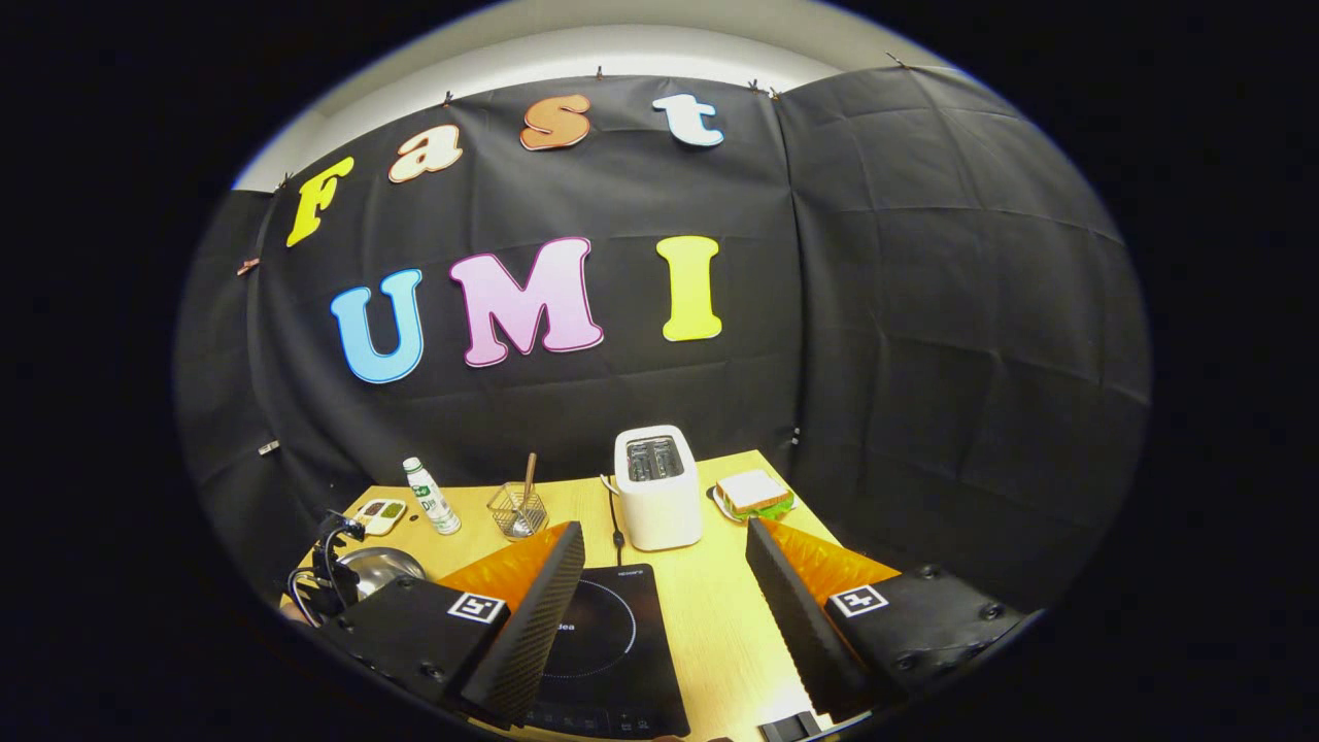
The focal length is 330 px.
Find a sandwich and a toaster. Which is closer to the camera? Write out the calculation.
Sandwich: at (754, 495), depth ≈ 54.3 cm
Toaster: at (657, 486), depth ≈ 45.4 cm
Compare the depths: 45.4 < 54.3
Answer: toaster
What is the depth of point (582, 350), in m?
0.84
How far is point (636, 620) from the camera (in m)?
0.31
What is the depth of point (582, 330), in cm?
82.9
